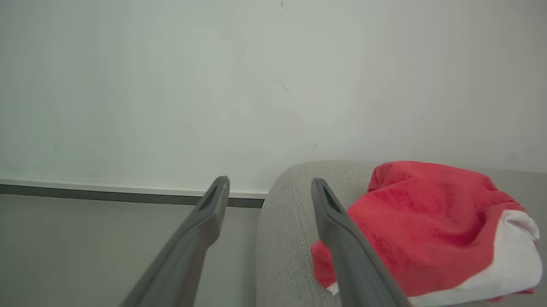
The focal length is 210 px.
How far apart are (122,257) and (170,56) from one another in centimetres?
50.9

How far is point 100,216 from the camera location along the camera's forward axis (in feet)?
2.001

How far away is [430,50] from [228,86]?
0.514m

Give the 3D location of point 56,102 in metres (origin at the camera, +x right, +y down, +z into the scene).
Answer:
(-0.551, -0.173, 0.508)

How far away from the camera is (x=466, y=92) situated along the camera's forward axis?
563mm

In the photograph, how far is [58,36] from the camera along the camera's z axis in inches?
17.09

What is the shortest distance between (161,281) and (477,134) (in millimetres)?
913

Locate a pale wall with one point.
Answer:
[257, 85]

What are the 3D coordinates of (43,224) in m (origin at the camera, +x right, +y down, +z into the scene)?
(-0.642, 0.153, 0.553)

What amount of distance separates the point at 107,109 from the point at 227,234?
46.7 centimetres

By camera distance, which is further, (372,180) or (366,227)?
(372,180)

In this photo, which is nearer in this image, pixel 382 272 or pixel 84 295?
pixel 382 272

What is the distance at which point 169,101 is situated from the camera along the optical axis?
20.92 inches

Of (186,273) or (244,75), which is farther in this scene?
(244,75)

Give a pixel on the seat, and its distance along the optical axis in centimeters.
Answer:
(286, 239), 26.5 centimeters

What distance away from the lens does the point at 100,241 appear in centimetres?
54.4

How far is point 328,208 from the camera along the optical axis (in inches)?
3.37

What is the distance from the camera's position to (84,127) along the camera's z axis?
547 millimetres

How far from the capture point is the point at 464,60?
51.7 centimetres
